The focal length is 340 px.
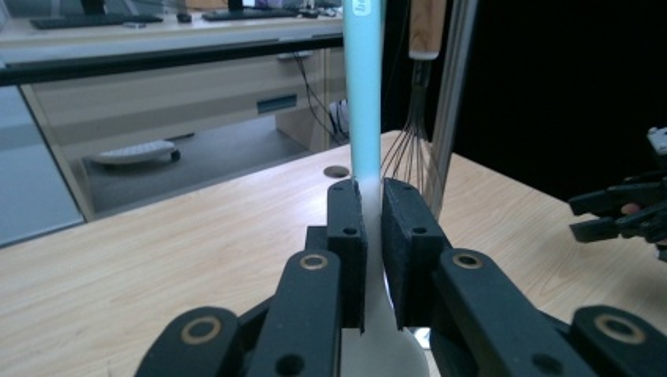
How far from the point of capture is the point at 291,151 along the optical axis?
1.976 meters

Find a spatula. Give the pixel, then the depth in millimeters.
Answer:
(365, 95), 95 millimeters

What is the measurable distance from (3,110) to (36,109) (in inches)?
3.06

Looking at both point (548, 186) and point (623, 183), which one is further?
point (548, 186)

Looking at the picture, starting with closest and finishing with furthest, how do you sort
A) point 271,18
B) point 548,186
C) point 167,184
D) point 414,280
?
point 414,280 → point 548,186 → point 271,18 → point 167,184

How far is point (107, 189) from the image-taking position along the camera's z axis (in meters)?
1.625

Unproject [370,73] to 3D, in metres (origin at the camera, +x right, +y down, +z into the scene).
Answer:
(0.010, -0.032, 0.095)

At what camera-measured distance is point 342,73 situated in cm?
173.6

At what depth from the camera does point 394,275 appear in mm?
86

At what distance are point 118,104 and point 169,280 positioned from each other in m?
1.103

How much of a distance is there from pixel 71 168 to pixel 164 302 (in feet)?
3.898

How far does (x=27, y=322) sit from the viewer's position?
14.30 inches

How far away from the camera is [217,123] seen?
149.1 cm

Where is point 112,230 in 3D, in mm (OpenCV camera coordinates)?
(-324, 61, 496)

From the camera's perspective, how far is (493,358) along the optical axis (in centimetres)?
4.9

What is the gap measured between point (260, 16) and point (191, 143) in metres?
0.879

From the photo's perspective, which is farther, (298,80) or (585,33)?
(298,80)

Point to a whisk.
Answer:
[409,150]

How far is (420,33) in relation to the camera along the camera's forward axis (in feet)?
0.679
